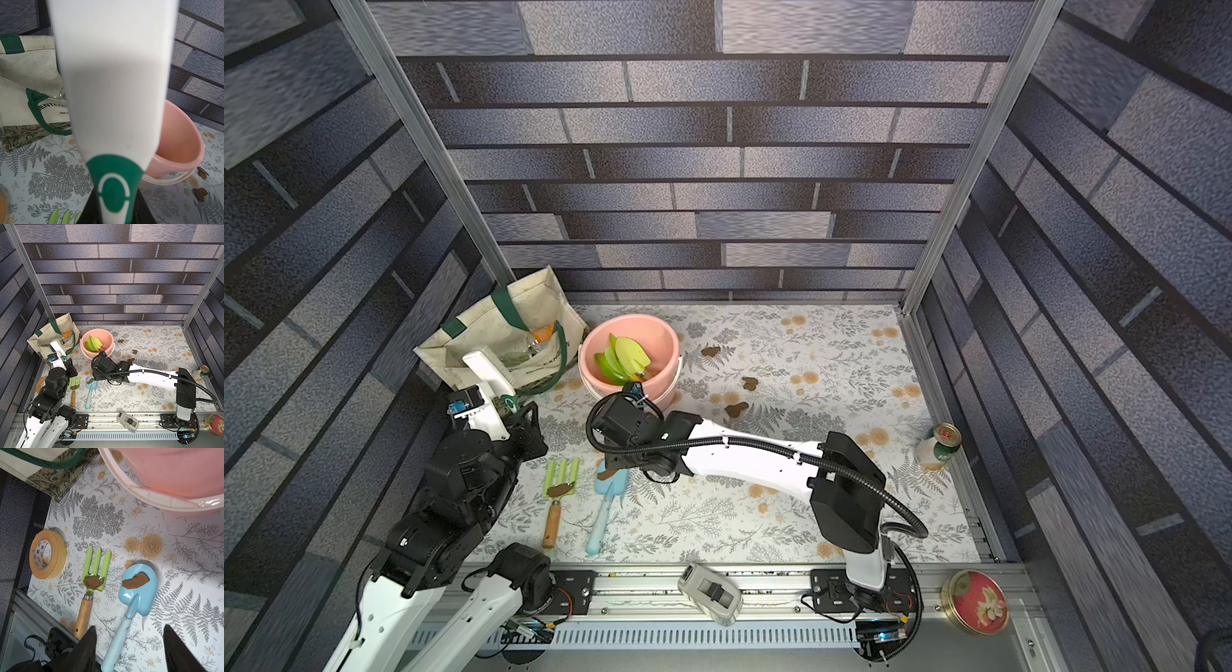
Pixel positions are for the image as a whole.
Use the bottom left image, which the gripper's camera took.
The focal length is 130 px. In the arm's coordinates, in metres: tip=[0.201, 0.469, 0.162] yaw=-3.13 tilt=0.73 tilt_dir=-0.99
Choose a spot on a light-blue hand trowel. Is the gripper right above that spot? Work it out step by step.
Light-blue hand trowel: pixel (138, 592)
Spot straight below the gripper: (164, 601)
Offset right in the picture ≈ -0.046 m
Offset up in the picture ≈ 0.014 m
Picture right, in the arm's axes = (cos(yaw), sin(yaw)) = (cos(-3.13), sin(-3.13)) = (-1.000, -0.012)
Picture up, in the arm's axes = (-sin(yaw), cos(yaw)) = (0.012, -1.000)
Move = offset right * picture right + offset up * picture up = -0.046 * (-1.000, -0.012) + 0.014 * (0.012, -1.000) = (0.046, -0.013) m
Target = tip + move = (0.201, 0.469) + (0.046, -0.013) = (0.247, 0.456) m
Distance to move = sqrt(0.046^2 + (-0.013)^2) = 0.048 m
Lined up (within 0.02 m)? 0.048 >= 0.02, so no
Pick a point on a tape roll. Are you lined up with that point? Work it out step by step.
Tape roll: pixel (47, 554)
Spot straight below the gripper: (164, 601)
Offset right in the picture ≈ -0.324 m
Offset up in the picture ≈ 0.099 m
Picture right, in the arm's axes = (cos(yaw), sin(yaw)) = (cos(-3.13), sin(-3.13)) = (-1.000, -0.012)
Picture up, in the arm's axes = (-sin(yaw), cos(yaw)) = (0.012, -1.000)
Move = offset right * picture right + offset up * picture up = -0.324 * (-1.000, -0.012) + 0.099 * (0.012, -1.000) = (0.325, -0.095) m
Target = tip + move = (0.201, 0.469) + (0.325, -0.095) = (0.526, 0.374) m
Distance to move = sqrt(0.325^2 + (-0.095)^2) = 0.339 m
Lined up (within 0.02 m)? 0.339 >= 0.02, so no
